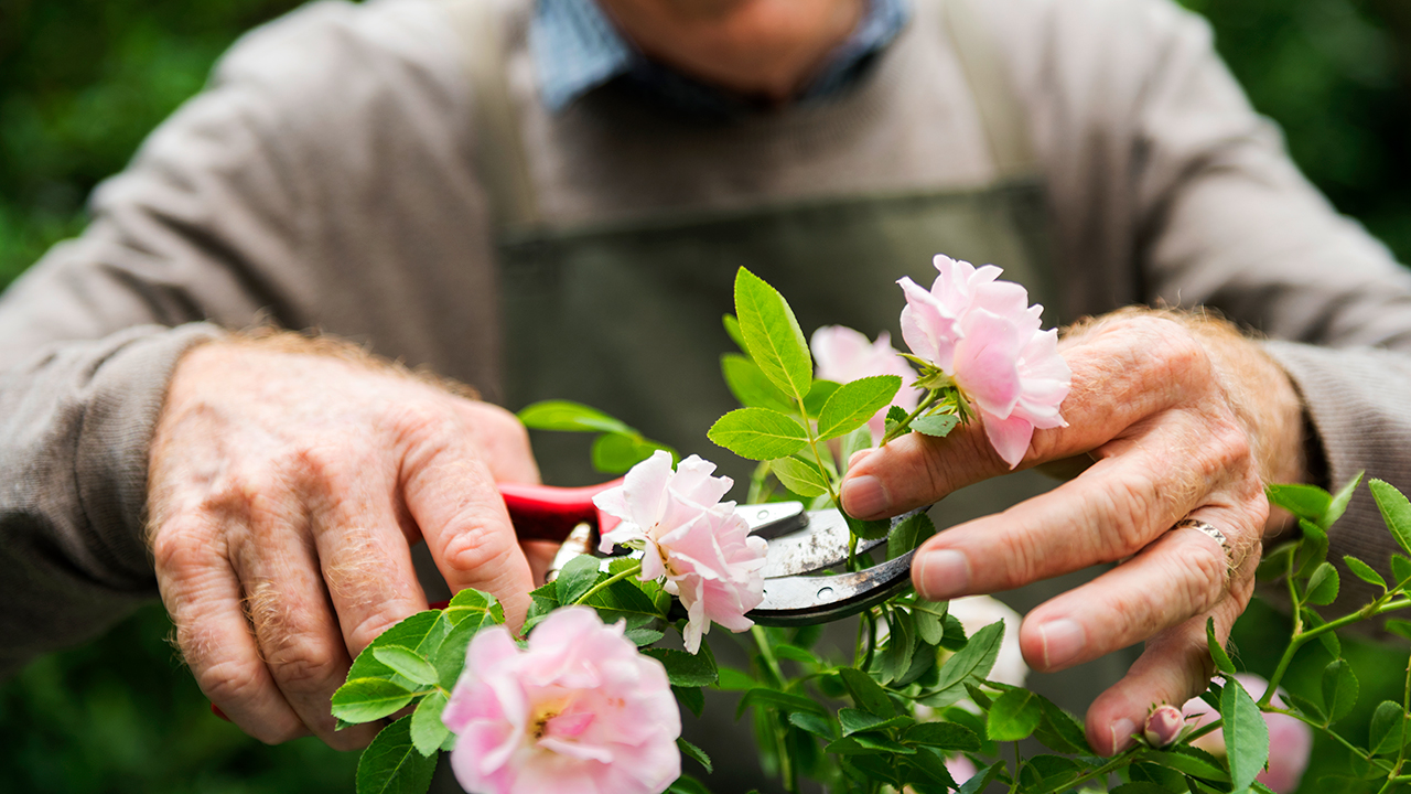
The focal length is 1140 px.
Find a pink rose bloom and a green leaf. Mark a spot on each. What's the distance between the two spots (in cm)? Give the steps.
Pink rose bloom: at (988, 351), depth ≈ 27.3 cm
Green leaf: at (772, 333), depth ≈ 29.6 cm
Gap in the image plane ≈ 5.1 cm
Depth gap = 29.6 − 27.3 = 2.3 cm
Total distance = √(gap in the image plane² + depth gap²) = √(5.1² + 2.3²) = 5.6 cm
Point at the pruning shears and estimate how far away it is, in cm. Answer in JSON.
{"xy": [765, 521], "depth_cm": 34.5}
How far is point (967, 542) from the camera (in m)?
0.293
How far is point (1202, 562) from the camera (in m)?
0.316
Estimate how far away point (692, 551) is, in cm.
27.3
